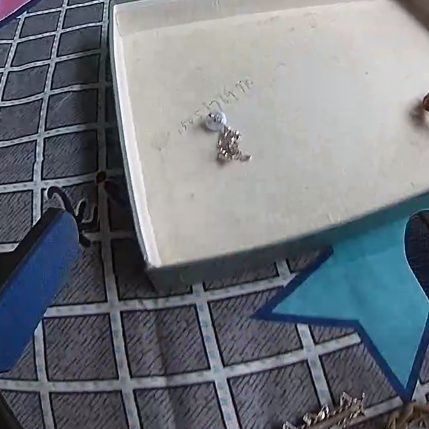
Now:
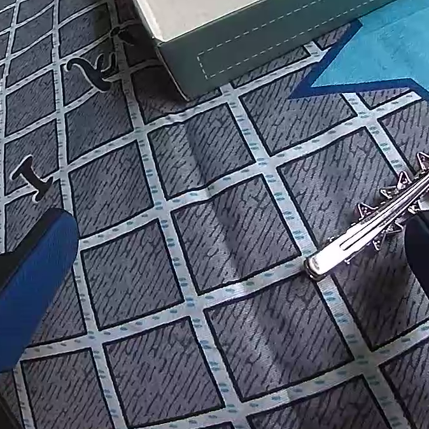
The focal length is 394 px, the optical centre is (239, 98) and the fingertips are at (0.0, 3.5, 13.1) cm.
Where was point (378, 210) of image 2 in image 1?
out of view
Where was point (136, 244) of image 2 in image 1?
[100, 403]
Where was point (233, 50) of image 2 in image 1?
[210, 266]
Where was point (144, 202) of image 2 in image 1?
[111, 372]
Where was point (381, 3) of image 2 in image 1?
[356, 233]
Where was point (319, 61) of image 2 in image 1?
[285, 285]
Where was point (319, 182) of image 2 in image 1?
[258, 396]
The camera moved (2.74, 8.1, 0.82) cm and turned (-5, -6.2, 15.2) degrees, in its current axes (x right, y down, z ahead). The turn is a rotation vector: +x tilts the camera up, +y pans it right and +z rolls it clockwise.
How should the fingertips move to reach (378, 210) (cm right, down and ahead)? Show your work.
Same point in image 1: out of view, so can't triangulate
Depth by eye: about 11.7 cm
Right of the camera: about 4.4 cm
Down from the camera: about 3.6 cm
From the fingertips = (right, down, depth) - fingertips = (4.4, 3.6, 11.7) - (0.0, 3.5, 13.1) = (4.4, 0.1, -1.4) cm
If I closed now, would that point be between the fingertips? maybe
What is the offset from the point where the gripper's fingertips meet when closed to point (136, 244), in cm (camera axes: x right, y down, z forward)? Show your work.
Same point in image 1: (100, 403)
Lens distortion: too large to triangulate
Depth by eye: about 13.8 cm
Right of the camera: about -3.9 cm
Down from the camera: about 5.5 cm
From the fingertips = (right, down, depth) - fingertips = (-3.9, 5.5, 13.8) - (0.0, 3.5, 13.1) = (-3.9, 2.0, 0.7) cm
If I closed now, would that point be between the fingertips? no
